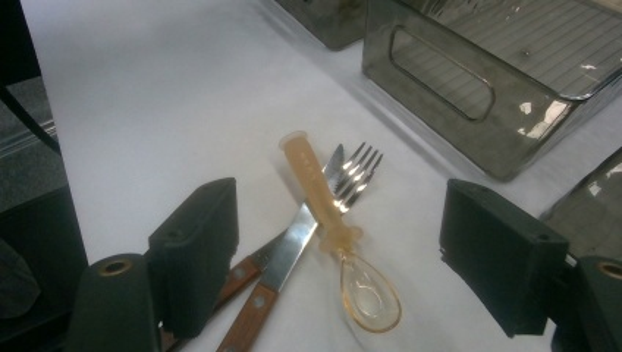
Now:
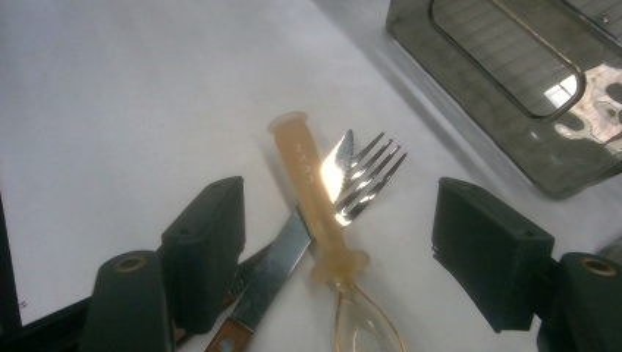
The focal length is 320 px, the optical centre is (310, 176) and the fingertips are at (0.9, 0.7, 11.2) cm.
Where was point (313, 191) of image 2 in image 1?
[317, 187]
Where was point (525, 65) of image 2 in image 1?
[470, 89]
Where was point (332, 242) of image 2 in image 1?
[333, 222]
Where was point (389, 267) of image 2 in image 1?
[379, 241]
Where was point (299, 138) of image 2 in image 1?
[303, 149]
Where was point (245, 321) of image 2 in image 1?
[271, 284]
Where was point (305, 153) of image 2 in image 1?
[308, 159]
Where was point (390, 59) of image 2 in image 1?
[367, 93]
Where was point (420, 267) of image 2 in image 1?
[404, 240]
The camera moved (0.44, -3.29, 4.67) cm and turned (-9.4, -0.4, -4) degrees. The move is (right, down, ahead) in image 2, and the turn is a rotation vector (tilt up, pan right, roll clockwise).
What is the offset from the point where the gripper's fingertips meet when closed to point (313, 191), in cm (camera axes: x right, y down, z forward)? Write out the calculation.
In image 1: (317, 187)
Lens distortion: small
With the camera's turn undone = (317, 187) rotated by (9.4, 0.4, 4) degrees = (320, 135)
Disparity in y = 135 - 191 = -56 px
Pixels from centre = 135 - 176 = -41 px
Depth = (focal length × move down - pixels from centre × move ahead) / disparity = (320 × (-3.29) - (-41) × 4.67) / (-56) = (-1052.8 - (-191.47)) / (-56) = -861.33 / (-56) = 15.4 cm
Right of the camera = (x - centre x) × depth / focal length = (313 - 310) × 15.4 / 320 = 0.1 cm
Down from the camera = (y - centre y) × depth / focal length = (191 - 176) × 15.4 / 320 = 0.7 cm
From the fingertips = (right, down, depth) - fingertips = (0.1, 0.7, 15.4) - (0.9, 0.7, 11.2) = (-0.8, 0.0, 4.2) cm
Between the fingers? no
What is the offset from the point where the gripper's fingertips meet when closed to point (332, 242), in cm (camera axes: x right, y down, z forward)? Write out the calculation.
In image 1: (333, 222)
Lens distortion: small
With the camera's turn undone = (333, 222) rotated by (9.4, 0.4, 4) degrees = (334, 171)
Disparity in y = 171 - 242 = -71 px
Pixels from centre = 171 - 176 = -5 px
Depth = (focal length × move down - pixels from centre × move ahead) / disparity = (320 × (-3.29) - (-5) × 4.67) / (-71) = (-1052.8 - (-23.35)) / (-71) = -1029.45 / (-71) = 14.5 cm
Right of the camera = (x - centre x) × depth / focal length = (332 - 310) × 14.5 / 320 = 1.0 cm
Down from the camera = (y - centre y) × depth / focal length = (242 - 176) × 14.5 / 320 = 3.0 cm
From the fingertips = (right, down, depth) - fingertips = (1.0, 3.0, 14.5) - (0.9, 0.7, 11.2) = (0.1, 2.3, 3.3) cm
Between the fingers? no
